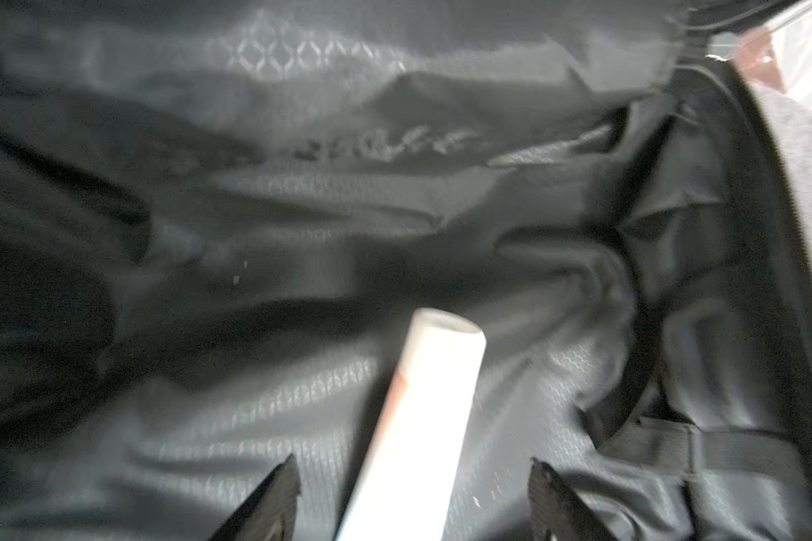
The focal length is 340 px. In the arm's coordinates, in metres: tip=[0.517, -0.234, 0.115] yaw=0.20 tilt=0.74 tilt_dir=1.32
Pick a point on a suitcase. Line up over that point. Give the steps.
Suitcase: at (226, 171)
Spot straight below the gripper: (350, 430)
Offset right in the image ≈ -0.056 m
Offset up in the image ≈ 0.094 m
Image right, in the arm's axes = (cos(yaw), sin(yaw)) = (cos(0.20), sin(0.20)) = (0.980, 0.199)
Image up, in the arm's axes = (-sin(yaw), cos(yaw)) = (-0.199, 0.980)
Move = offset right · image right + offset up · image up = -0.056 · (0.980, 0.199) + 0.094 · (-0.199, 0.980) = (-0.074, 0.081) m
New position = tip + move = (0.517, -0.234) + (-0.074, 0.081) = (0.443, -0.153) m
Distance to move = √((-0.074)² + 0.081²) = 0.110 m
Lined up before the move (within 0.02 m)? 0.110 ≥ 0.02, so no
